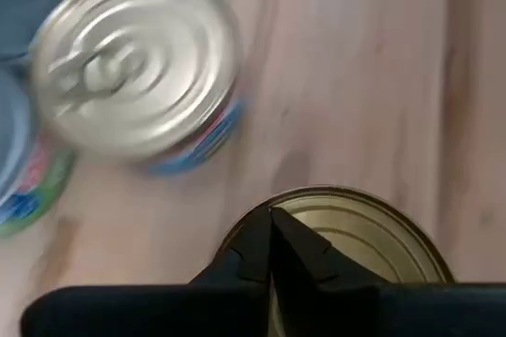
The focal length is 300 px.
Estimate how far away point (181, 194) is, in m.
0.145
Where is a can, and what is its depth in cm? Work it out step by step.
Position in the image: (137, 58)
Edges: (32, 86), (236, 86)
Size in pixels = 236 - 32 = 204 px
Physical size ≈ 7.9 cm
Distance = focal length × physical size / size in pixels = 300 × 7.9 / 204 = 11.6 cm
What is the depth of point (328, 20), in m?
0.160
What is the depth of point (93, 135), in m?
0.109
